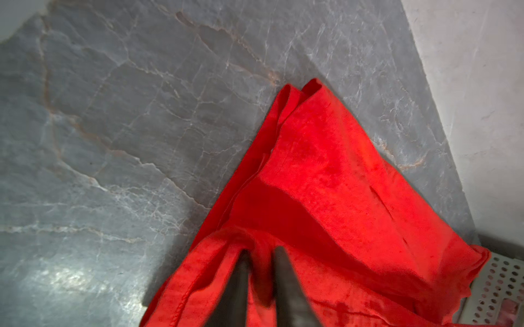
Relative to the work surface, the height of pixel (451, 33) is 2 cm.
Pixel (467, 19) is 4 cm above the work surface.
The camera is 13 cm above the work surface.
